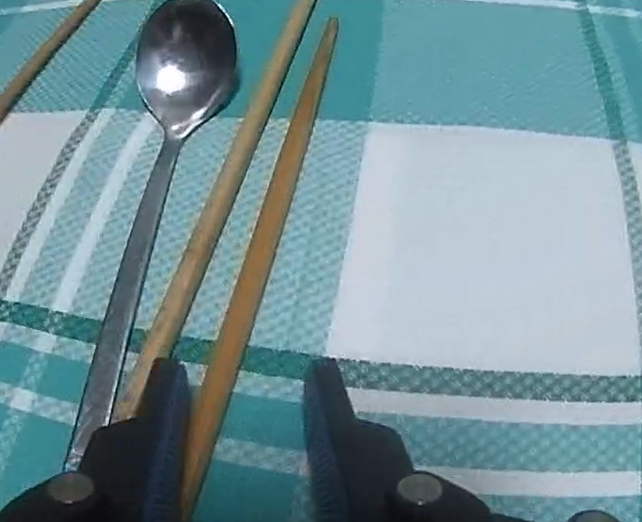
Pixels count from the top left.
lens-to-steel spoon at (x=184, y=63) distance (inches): 6.8
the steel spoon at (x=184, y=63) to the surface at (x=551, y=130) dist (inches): 4.5
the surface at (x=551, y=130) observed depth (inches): 6.6
